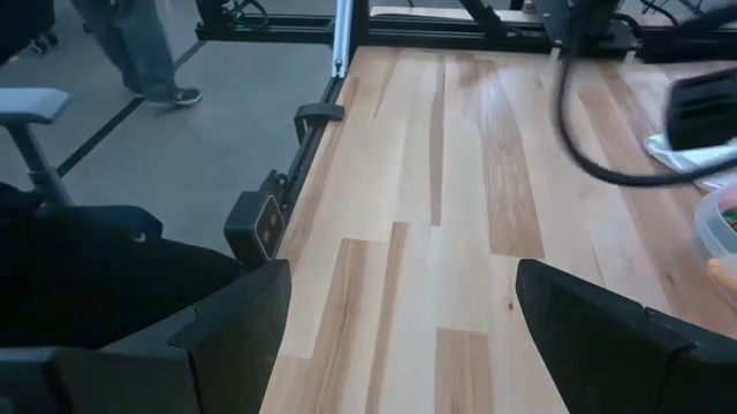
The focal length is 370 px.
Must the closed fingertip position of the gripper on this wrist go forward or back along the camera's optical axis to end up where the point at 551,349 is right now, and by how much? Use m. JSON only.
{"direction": "back", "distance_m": 0.019}

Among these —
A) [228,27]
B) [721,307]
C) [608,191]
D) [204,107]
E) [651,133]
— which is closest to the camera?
[721,307]

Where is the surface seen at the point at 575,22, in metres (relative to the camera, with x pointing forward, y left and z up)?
(0.565, -0.314, 0.288)

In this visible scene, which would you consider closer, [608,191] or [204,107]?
[608,191]

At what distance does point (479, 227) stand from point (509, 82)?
28.1 cm

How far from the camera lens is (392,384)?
0.250 m

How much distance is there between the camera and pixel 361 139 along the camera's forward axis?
43.5 centimetres

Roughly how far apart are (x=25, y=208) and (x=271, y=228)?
576 millimetres

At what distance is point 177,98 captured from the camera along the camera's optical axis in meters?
2.001

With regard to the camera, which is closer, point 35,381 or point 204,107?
point 35,381

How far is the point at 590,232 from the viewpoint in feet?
1.092

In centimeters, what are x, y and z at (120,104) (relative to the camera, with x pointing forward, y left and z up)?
(204.8, 137.1, 59.1)

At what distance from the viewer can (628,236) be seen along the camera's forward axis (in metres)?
0.329

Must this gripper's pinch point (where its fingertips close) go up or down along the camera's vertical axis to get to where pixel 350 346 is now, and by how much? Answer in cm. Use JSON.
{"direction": "down", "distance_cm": 7.9}

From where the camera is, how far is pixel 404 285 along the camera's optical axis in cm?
30.1

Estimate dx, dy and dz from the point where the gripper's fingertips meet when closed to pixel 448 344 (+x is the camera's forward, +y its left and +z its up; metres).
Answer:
(0.158, -0.046, -0.077)

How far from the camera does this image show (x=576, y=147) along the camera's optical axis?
41.6 cm

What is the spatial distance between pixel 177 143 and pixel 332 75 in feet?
5.020

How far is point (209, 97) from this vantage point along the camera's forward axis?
2.062 metres

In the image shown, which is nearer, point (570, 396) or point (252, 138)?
point (570, 396)

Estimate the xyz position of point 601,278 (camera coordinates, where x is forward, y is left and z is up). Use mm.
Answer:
(300, -188, -55)

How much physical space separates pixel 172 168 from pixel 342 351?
1.674 metres

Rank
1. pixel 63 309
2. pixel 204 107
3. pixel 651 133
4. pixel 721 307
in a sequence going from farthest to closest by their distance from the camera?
pixel 204 107, pixel 63 309, pixel 651 133, pixel 721 307

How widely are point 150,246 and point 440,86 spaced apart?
1.804 feet

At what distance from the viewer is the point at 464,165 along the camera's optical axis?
40.0cm

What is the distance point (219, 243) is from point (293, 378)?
48.36 inches

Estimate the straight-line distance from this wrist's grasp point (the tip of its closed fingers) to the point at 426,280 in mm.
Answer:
202
